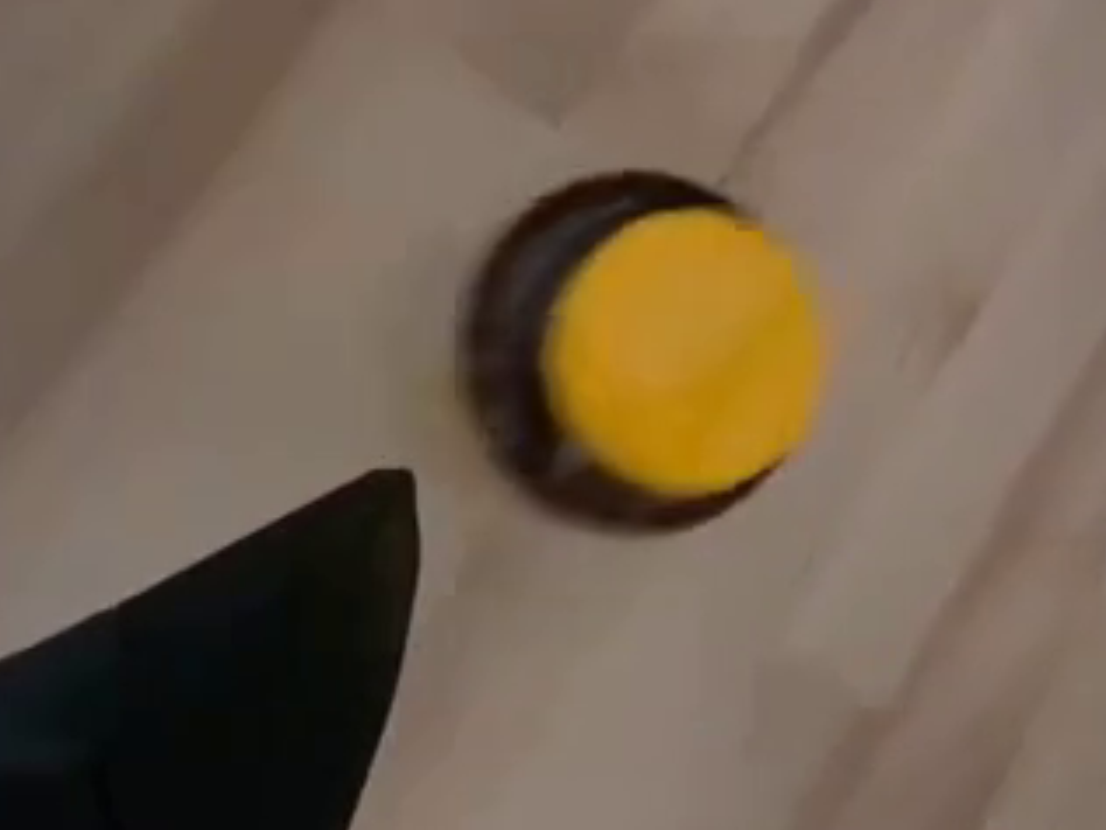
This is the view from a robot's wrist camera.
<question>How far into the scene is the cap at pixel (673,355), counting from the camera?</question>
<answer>183 mm</answer>
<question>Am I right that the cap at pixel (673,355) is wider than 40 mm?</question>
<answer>Yes</answer>
